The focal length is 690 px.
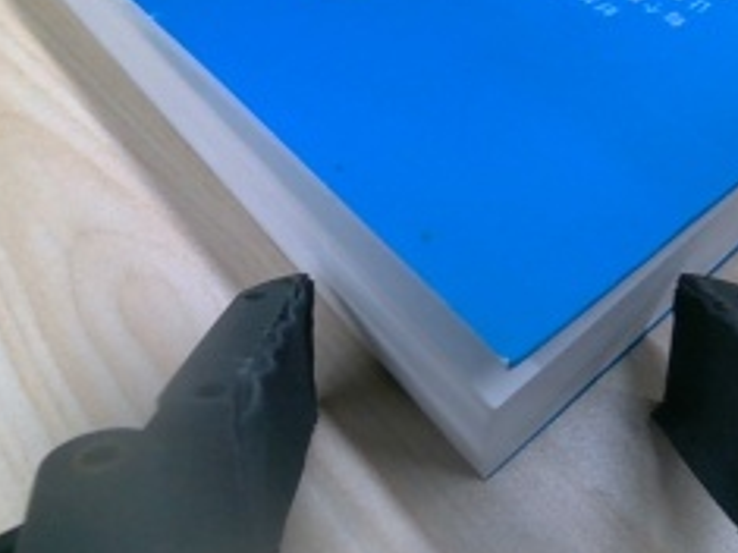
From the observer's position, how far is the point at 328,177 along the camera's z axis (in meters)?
0.078

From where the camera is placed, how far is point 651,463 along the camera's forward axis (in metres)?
0.101

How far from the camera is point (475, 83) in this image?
84mm

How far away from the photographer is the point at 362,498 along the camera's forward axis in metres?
0.103

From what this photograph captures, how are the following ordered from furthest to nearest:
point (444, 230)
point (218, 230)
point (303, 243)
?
point (218, 230), point (303, 243), point (444, 230)

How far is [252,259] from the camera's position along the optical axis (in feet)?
0.405

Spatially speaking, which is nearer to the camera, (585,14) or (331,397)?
(585,14)

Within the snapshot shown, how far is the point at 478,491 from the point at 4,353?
0.082m

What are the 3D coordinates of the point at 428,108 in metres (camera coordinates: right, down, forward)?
(0.007, -0.020, 0.083)

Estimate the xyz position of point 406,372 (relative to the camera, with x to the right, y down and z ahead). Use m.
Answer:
(0.006, 0.015, 0.104)

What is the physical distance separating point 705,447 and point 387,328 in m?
0.042

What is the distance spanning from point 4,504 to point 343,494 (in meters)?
0.051

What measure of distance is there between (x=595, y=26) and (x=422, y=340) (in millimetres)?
48

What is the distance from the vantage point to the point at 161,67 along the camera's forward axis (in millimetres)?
120

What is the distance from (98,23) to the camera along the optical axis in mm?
141

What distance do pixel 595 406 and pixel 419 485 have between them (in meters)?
0.030

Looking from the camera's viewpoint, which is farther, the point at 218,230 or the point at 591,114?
the point at 218,230

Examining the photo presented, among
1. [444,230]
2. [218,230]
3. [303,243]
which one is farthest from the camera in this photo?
[218,230]

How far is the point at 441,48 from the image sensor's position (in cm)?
8.8

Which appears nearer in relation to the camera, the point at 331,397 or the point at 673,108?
the point at 673,108

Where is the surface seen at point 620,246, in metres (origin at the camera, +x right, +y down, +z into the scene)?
(0.027, -0.003, 0.070)

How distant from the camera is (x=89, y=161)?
0.137 meters
